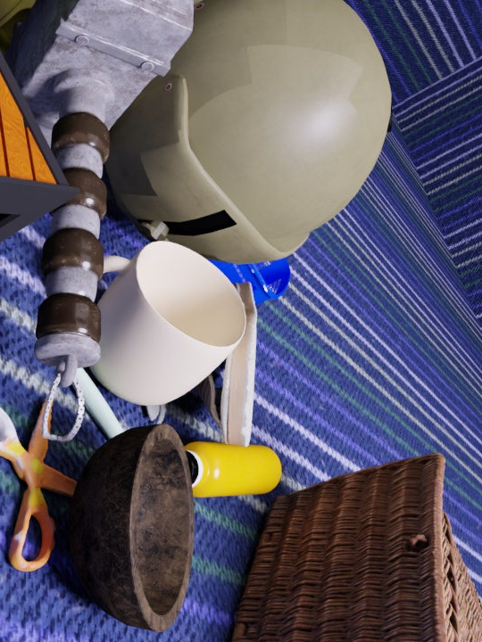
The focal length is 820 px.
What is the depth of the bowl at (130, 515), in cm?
50.1
